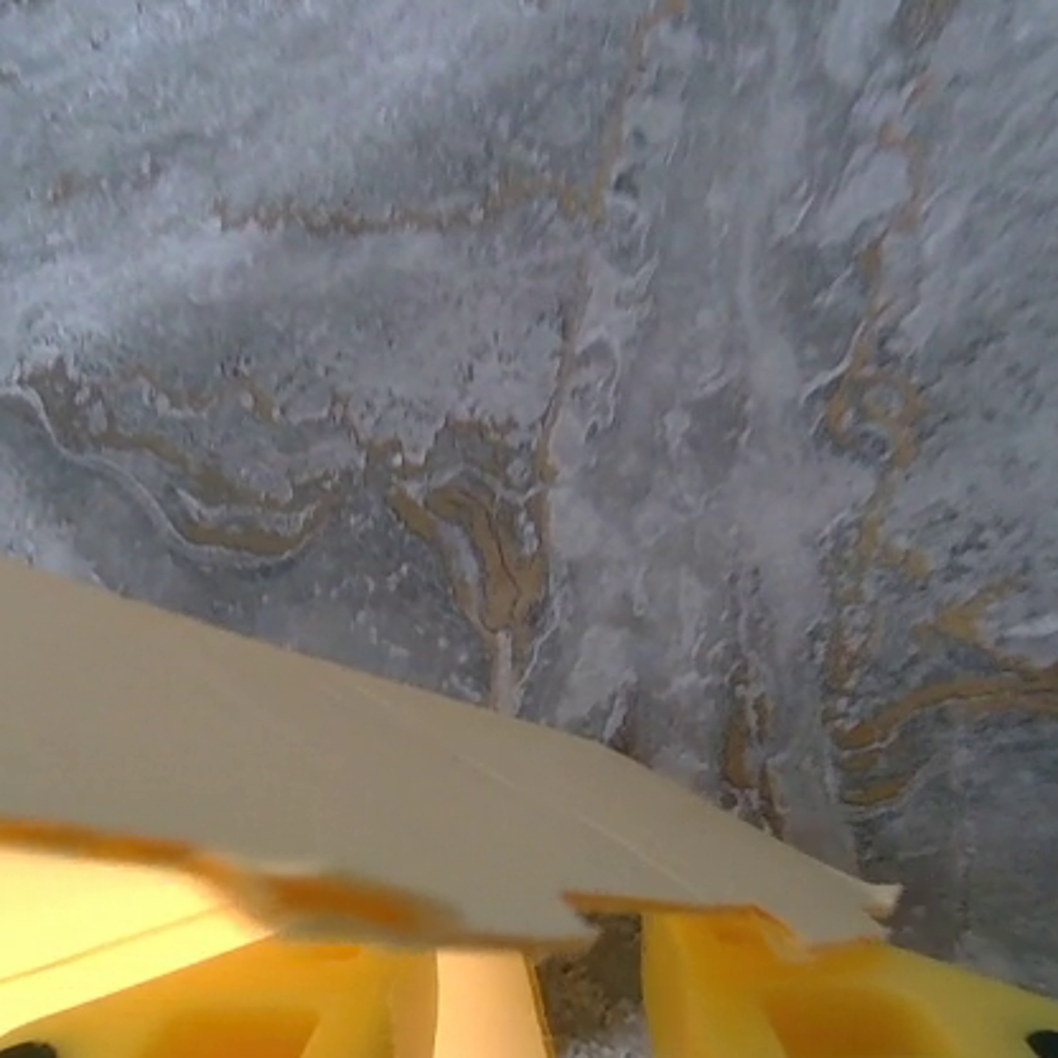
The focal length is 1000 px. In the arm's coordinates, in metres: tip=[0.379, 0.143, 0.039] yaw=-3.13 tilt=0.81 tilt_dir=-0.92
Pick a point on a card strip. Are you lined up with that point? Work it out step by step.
Card strip: pixel (487, 1056)
Going straight down, the gripper lands at: (651, 900)
Offset right in the image ≈ -0.021 m
Offset up in the image ≈ -0.020 m
Image right, in the arm's axes = (cos(yaw), sin(yaw)) = (cos(-3.13), sin(-3.13)) = (-1.000, -0.012)
Image up, in the arm's axes = (-sin(yaw), cos(yaw)) = (0.012, -1.000)
Move = offset right × image right + offset up × image up = -0.021 × (-1.000, -0.012) + (-0.020) × (0.012, -1.000) = (0.021, 0.020) m
Goal = tip + move = (0.379, 0.143) + (0.021, 0.020) = (0.400, 0.163) m
Distance to move = √(0.021² + 0.020²) = 0.029 m
Lined up (within 0.02 m)? 0.029 ≥ 0.02, so no
